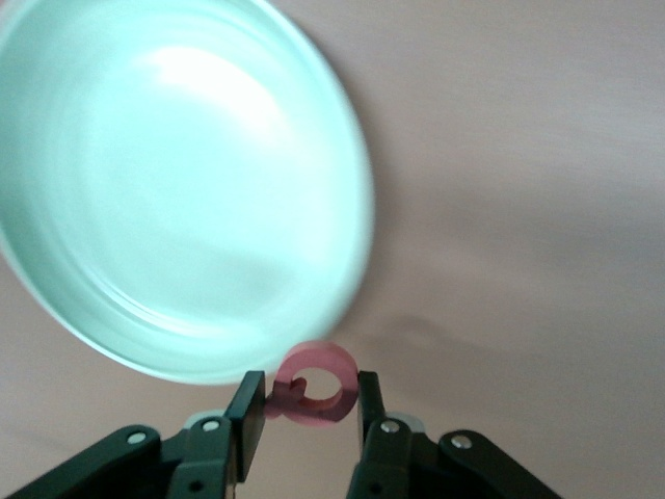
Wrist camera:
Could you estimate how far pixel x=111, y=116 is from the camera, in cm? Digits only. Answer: 20.4
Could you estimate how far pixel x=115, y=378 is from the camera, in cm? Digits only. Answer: 26.7
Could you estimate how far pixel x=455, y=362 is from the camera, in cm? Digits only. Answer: 22.0
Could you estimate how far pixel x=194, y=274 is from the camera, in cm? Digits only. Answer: 22.4
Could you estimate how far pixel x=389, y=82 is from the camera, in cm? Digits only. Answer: 18.1
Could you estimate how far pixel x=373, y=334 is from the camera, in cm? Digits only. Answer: 22.3
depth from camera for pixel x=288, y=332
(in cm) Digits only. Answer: 21.3
